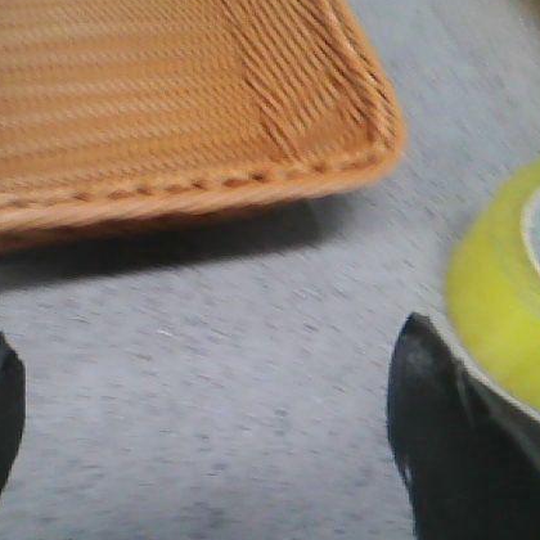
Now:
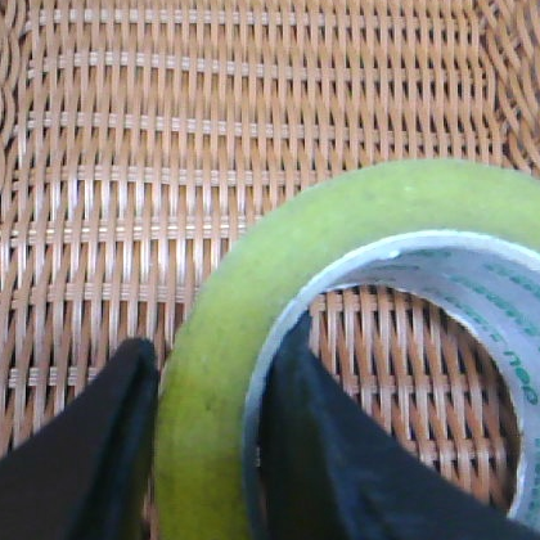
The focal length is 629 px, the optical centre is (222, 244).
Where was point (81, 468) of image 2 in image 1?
on the gripper
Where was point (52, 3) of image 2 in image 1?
out of view
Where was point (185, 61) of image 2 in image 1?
out of view
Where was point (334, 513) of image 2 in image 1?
on the gripper
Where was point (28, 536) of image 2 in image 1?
on the gripper
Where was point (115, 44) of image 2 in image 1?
out of view
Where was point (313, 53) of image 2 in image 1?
out of view
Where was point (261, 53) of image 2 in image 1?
out of view
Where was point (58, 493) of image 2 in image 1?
on the gripper
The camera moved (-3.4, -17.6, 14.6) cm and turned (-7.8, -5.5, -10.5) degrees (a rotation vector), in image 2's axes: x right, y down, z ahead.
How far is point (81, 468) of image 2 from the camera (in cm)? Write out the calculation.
Match in image 1: it moves with the camera, so can't triangulate
Depth ≈ 7.4 cm
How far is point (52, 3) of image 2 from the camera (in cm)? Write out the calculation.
Match in image 1: out of view, so can't triangulate
Depth ≈ 23.0 cm
